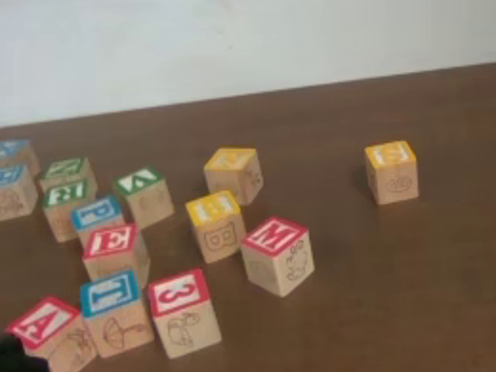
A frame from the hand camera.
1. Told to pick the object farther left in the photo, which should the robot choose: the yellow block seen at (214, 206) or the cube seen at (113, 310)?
The cube.
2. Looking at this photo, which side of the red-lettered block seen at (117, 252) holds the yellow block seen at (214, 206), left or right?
Right.
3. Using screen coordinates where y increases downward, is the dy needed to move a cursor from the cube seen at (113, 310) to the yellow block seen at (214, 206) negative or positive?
Negative.
